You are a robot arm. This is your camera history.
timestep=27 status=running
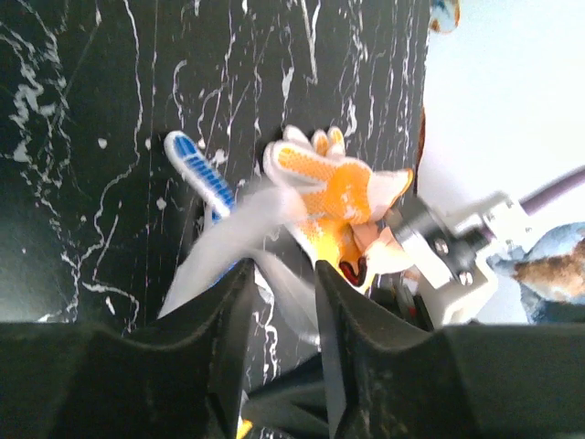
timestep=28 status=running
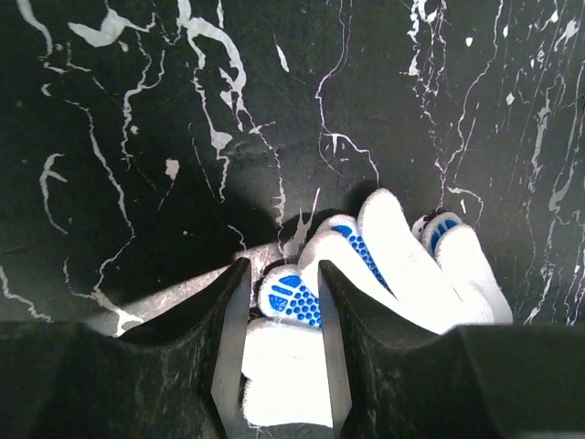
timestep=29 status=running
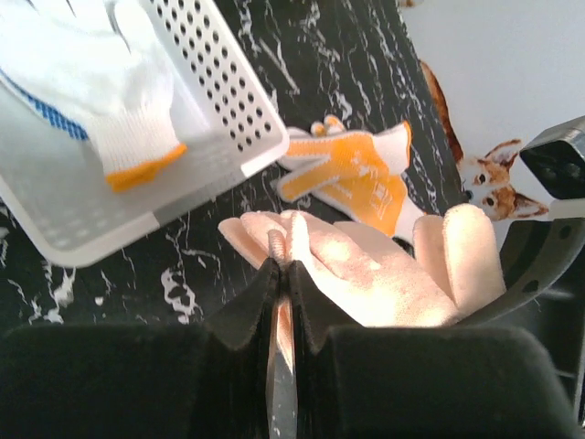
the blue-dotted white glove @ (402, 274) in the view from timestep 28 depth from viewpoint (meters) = 0.178
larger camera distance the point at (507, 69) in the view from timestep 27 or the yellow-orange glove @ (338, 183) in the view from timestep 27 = point at (507, 69) in the view from timestep 27
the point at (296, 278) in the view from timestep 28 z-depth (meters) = 0.164
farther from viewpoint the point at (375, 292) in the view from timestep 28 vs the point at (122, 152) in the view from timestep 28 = point at (375, 292) in the view from timestep 28
